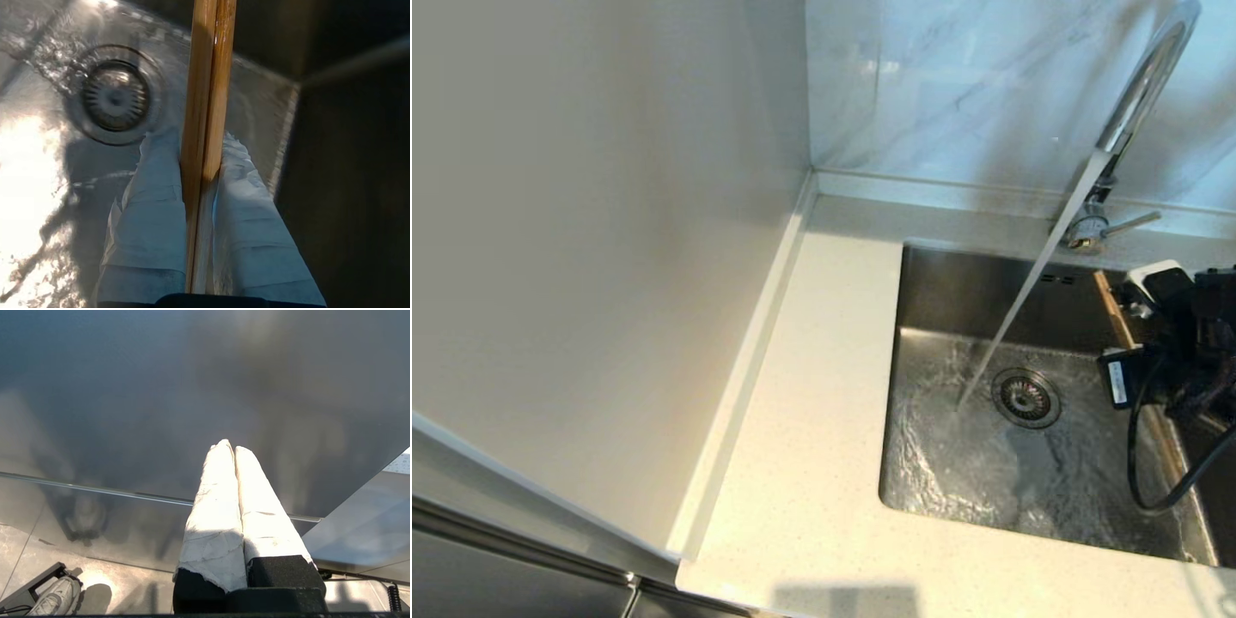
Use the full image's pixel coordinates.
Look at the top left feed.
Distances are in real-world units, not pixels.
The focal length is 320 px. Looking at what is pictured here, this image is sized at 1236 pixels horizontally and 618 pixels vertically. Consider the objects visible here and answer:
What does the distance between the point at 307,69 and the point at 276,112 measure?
0.067 metres

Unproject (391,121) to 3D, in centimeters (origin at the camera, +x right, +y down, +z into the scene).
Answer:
(18.4, -3.2, 34.7)

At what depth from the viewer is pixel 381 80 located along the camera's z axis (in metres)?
0.370

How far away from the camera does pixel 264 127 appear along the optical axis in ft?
1.502

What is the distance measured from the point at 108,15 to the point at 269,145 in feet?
0.880

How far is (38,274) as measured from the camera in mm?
321

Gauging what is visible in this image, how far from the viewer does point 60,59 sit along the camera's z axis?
0.351m

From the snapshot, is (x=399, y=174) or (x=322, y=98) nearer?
(x=399, y=174)

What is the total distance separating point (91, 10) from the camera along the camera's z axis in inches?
14.47

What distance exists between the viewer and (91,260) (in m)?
0.347

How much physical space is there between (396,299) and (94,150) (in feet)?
1.056

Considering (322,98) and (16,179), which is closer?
(16,179)

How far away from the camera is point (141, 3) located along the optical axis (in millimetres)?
375

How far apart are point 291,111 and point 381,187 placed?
175 millimetres

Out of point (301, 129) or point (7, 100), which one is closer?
point (7, 100)

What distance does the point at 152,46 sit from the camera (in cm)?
39.7

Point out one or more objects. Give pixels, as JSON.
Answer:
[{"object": "chopsticks", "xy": [209, 73]}]

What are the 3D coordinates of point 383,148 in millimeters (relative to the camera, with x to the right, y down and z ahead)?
(176, -5, 345)
